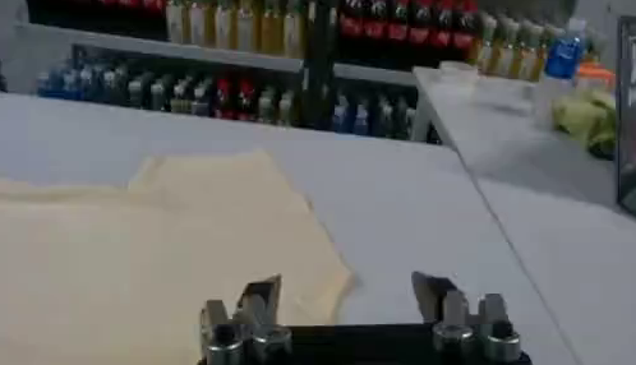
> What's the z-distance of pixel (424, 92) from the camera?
Around 1003 mm.
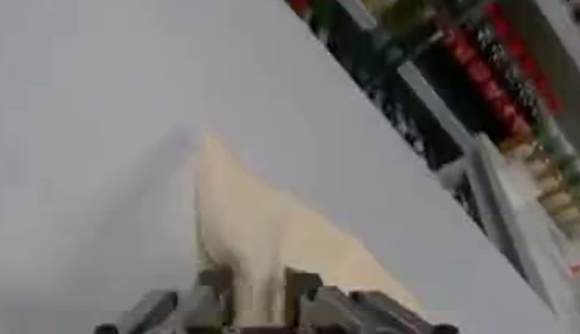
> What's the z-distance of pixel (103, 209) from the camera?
Around 209 mm.
